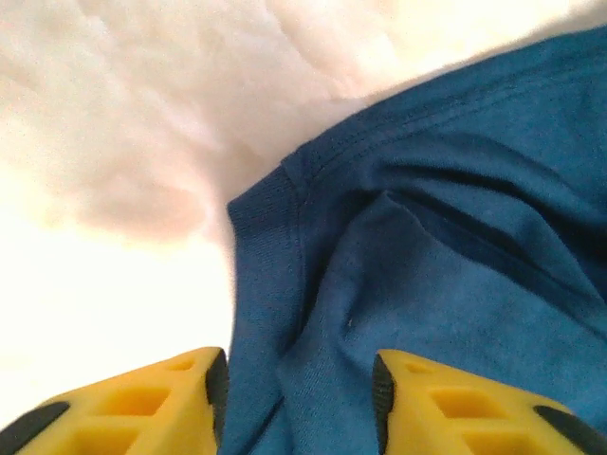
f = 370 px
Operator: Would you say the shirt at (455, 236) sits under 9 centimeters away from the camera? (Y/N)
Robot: N.
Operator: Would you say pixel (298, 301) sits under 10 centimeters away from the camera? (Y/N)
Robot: N.
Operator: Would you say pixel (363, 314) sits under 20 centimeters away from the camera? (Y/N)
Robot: Y.
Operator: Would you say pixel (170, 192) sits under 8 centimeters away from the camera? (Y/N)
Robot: N.
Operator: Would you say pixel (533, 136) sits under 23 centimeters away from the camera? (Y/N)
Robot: Y.
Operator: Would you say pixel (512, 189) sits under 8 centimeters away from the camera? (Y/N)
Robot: N.
